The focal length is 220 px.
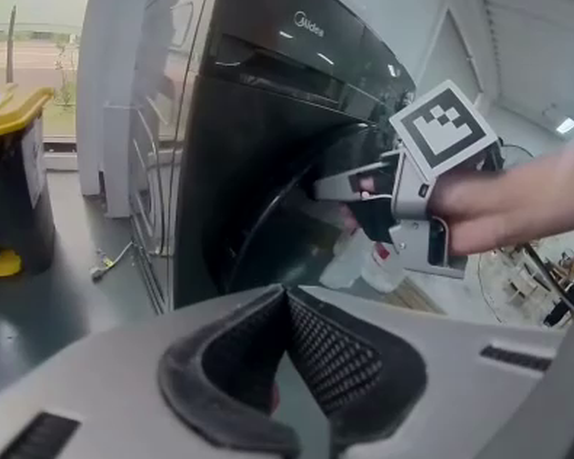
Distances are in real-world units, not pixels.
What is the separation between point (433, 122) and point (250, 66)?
183 millimetres

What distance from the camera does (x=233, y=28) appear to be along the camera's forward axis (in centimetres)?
13.7

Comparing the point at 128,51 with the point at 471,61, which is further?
the point at 471,61

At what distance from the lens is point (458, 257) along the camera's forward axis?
200 millimetres

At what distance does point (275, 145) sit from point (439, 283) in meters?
2.253

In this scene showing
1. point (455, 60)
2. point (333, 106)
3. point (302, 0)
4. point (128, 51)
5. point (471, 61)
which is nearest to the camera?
point (302, 0)

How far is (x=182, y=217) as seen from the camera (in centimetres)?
24.1

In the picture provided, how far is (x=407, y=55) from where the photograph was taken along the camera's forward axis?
134.4cm

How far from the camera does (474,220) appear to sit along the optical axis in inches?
6.90

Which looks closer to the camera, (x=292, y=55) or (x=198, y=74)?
(x=198, y=74)

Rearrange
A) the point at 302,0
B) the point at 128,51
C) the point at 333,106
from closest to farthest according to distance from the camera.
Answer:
the point at 302,0 → the point at 333,106 → the point at 128,51

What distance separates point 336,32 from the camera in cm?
19.5

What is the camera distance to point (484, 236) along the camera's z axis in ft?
0.564

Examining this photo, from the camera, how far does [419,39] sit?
1281 mm

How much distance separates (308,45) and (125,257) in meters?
0.857

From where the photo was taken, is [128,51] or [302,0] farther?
[128,51]

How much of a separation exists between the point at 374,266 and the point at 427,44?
204.5 cm

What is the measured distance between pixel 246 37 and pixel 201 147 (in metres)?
0.117

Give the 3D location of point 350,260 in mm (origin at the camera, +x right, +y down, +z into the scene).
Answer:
(276, 141, 953)

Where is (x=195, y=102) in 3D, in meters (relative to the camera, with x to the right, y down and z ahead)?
(-0.084, -0.112, 0.167)

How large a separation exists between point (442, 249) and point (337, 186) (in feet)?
0.429

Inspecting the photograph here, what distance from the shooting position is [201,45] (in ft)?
0.456

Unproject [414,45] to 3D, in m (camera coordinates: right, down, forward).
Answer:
(1.131, -1.511, 1.304)
